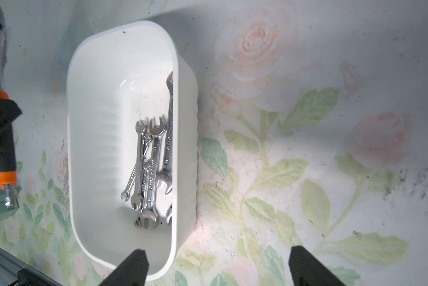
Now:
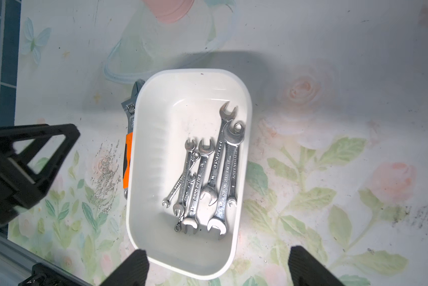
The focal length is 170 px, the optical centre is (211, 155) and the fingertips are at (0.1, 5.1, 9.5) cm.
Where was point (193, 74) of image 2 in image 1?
[116, 35]
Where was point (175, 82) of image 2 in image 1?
[105, 52]
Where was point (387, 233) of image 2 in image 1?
[378, 208]
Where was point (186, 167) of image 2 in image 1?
[139, 153]
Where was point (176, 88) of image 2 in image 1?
[113, 60]
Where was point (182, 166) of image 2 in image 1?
[135, 152]
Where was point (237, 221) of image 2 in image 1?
[174, 206]
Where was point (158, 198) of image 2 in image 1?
[116, 191]
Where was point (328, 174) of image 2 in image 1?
[296, 140]
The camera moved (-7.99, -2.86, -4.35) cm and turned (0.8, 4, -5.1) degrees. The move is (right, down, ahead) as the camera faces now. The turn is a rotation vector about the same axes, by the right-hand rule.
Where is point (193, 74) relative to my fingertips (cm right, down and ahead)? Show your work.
In image 1: (116, 35)
Lens distortion: small
Without the rotation = (116, 35) rotated by (-0.8, -4, 5.1) degrees = (112, 25)
Shift in x = 112 - 193 = -81 px
Pixels from centre = 112 - 211 = -99 px
Depth = (focal length * move right - pixels from centre * move ahead) / shift = (170 * (-7.99) - (-99) * (-4.35)) / (-81) = (-1358.3 - 430.65) / (-81) = -1788.95 / (-81) = 22.1 cm
Right of the camera ~ -2.4 cm
Down from the camera ~ -9.7 cm
Offset = (right, down, depth) - fingertips = (-2.4, -9.7, 22.1) - (0.1, 5.1, 9.5) = (-2.5, -14.8, 12.6) cm
If I closed now, would that point be between the fingertips? no
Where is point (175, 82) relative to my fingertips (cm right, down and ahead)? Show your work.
In image 1: (105, 52)
Lens distortion: small
Without the rotation = (105, 52) rotated by (-0.8, -4, 5.1) degrees = (99, 41)
Shift in x = 99 - 175 = -76 px
Pixels from centre = 99 - 211 = -112 px
Depth = (focal length * move right - pixels from centre * move ahead) / shift = (170 * (-7.99) - (-112) * (-4.35)) / (-76) = (-1358.3 - 487.2) / (-76) = -1845.5 / (-76) = 24.3 cm
Right of the camera ~ -5.3 cm
Down from the camera ~ -9.6 cm
Offset = (right, down, depth) - fingertips = (-5.3, -9.6, 24.3) - (0.1, 5.1, 9.5) = (-5.4, -14.7, 14.8) cm
If I closed now, would that point be between the fingertips? no
